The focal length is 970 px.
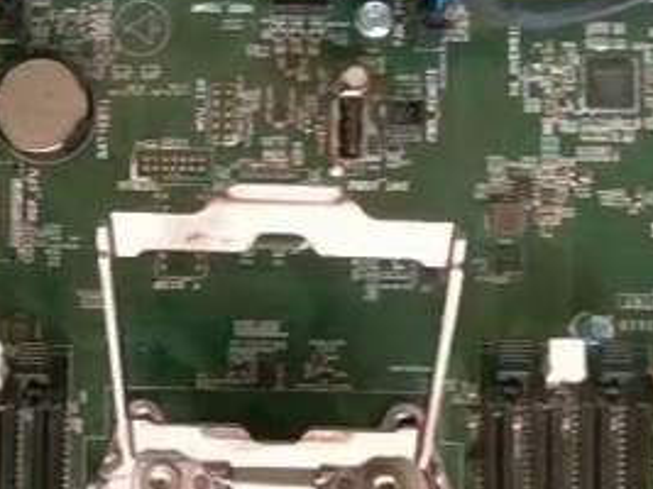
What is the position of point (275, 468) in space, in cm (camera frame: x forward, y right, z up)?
(19.7, -1.1, -4.6)

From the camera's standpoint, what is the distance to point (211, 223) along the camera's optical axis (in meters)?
0.207

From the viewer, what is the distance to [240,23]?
8.38 inches

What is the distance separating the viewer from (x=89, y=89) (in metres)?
0.209

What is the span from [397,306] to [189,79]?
66mm

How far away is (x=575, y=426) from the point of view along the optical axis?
0.202 meters

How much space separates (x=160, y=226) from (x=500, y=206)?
73mm

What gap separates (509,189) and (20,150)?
0.104 metres

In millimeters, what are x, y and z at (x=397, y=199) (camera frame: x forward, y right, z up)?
(211, 15, 10)

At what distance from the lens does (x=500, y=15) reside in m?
0.199

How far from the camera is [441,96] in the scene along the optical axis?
21.3 centimetres

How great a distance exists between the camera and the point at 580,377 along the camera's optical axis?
192 millimetres

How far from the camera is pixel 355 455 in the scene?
0.195m

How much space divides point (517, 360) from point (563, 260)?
24 millimetres

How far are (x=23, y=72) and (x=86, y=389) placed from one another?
68 millimetres

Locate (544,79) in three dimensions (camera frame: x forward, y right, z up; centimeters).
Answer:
(21.5, 4.7, 3.6)

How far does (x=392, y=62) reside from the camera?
0.700 ft
